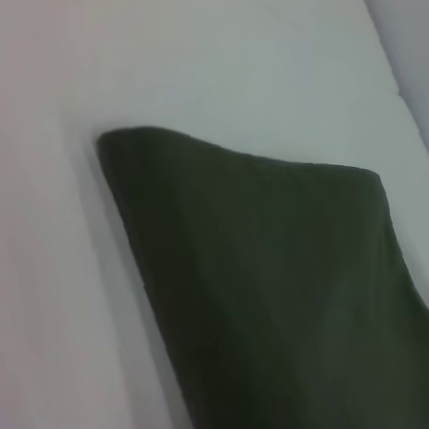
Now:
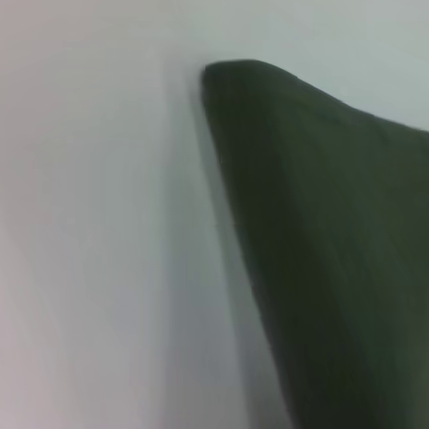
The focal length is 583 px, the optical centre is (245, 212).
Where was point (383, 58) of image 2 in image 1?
[236, 101]
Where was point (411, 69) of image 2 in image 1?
[262, 116]
